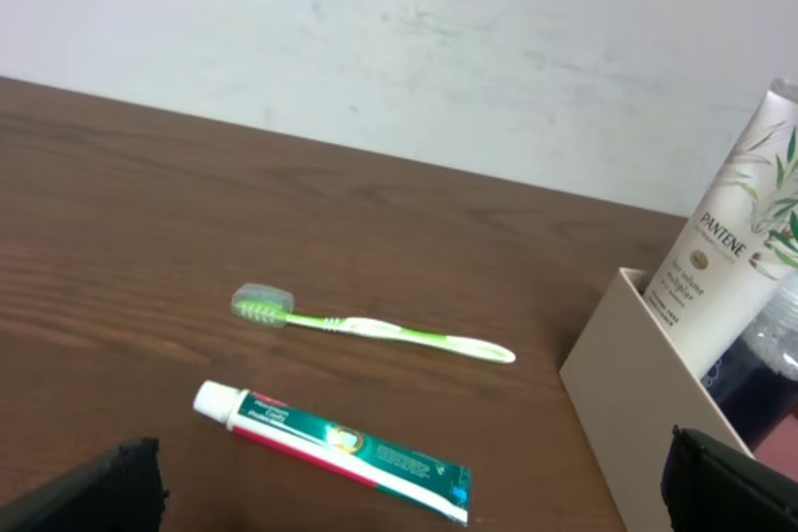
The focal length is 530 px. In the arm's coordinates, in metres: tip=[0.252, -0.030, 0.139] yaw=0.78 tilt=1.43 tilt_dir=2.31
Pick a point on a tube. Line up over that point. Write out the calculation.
Tube: at (401, 471)
Going straight down, the gripper lands: below the picture
Gap right in the picture ~ 0.036 m
Gap up in the picture ~ 0.099 m
Picture right, in the arm's axes = (cos(yaw), sin(yaw)) = (cos(0.78), sin(0.78)) = (0.711, 0.703)
Picture up, in the arm's axes = (-sin(yaw), cos(yaw)) = (-0.703, 0.711)
Move = gap right * picture right + gap up * picture up = 0.036 * (0.711, 0.703) + 0.099 * (-0.703, 0.711) = (-0.044, 0.096) m
Target = tip + move = (0.252, -0.030) + (-0.044, 0.096) = (0.208, 0.066) m
Length of the move = sqrt((-0.044)**2 + 0.096**2) = 0.106 m
Lined up before the move (within 0.02 m)? 0.106 >= 0.02, so no
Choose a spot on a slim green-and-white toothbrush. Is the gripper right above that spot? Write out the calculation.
Slim green-and-white toothbrush: at (263, 304)
Going straight down, the gripper lands: below the picture
Gap right in the picture ~ -0.053 m
Gap up in the picture ~ 0.205 m
Picture right, in the arm's axes = (cos(yaw), sin(yaw)) = (cos(0.78), sin(0.78)) = (0.711, 0.703)
Picture up, in the arm's axes = (-sin(yaw), cos(yaw)) = (-0.703, 0.711)
Move = gap right * picture right + gap up * picture up = -0.053 * (0.711, 0.703) + 0.205 * (-0.703, 0.711) = (-0.182, 0.108) m
Target = tip + move = (0.252, -0.030) + (-0.182, 0.108) = (0.070, 0.078) m
Length of the move = sqrt((-0.182)**2 + 0.108**2) = 0.212 m
Lined up (within 0.02 m)? 0.212 >= 0.02, so no
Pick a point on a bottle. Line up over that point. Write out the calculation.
Bottle: at (776, 368)
Going straight down, the gripper lands: below the picture
Gap right in the picture ~ 0.202 m
Gap up in the picture ~ 0.126 m
Picture right, in the arm's axes = (cos(yaw), sin(yaw)) = (cos(0.78), sin(0.78)) = (0.711, 0.703)
Picture up, in the arm's axes = (-sin(yaw), cos(yaw)) = (-0.703, 0.711)
Move = gap right * picture right + gap up * picture up = 0.202 * (0.711, 0.703) + 0.126 * (-0.703, 0.711) = (0.055, 0.232) m
Target = tip + move = (0.252, -0.030) + (0.055, 0.232) = (0.307, 0.202) m
Length of the move = sqrt(0.055**2 + 0.232**2) = 0.238 m
Lined up before the move (within 0.02 m)? 0.238 >= 0.02, so no
